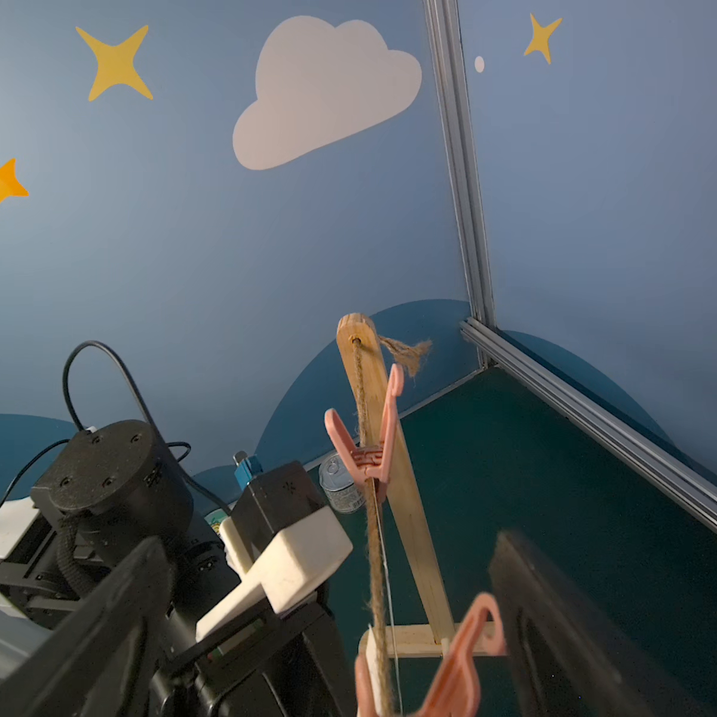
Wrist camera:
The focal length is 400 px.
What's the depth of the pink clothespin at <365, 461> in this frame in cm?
19.3

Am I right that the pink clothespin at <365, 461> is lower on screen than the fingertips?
no

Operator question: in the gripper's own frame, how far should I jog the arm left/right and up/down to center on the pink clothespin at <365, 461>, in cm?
2.0 right / 4.8 down

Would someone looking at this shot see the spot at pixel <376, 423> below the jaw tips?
no

